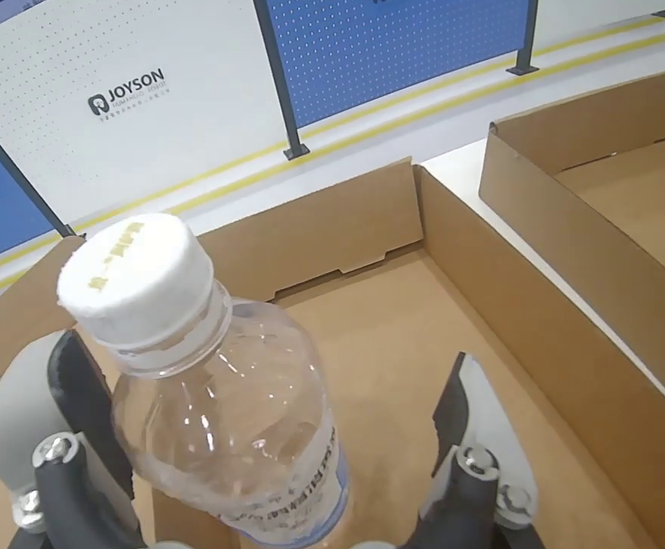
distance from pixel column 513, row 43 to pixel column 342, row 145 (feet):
3.8
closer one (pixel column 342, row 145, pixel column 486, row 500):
pixel column 486, row 500
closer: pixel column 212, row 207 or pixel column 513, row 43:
pixel column 212, row 207
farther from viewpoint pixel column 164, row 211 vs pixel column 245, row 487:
pixel column 164, row 211
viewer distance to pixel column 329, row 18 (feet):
6.5
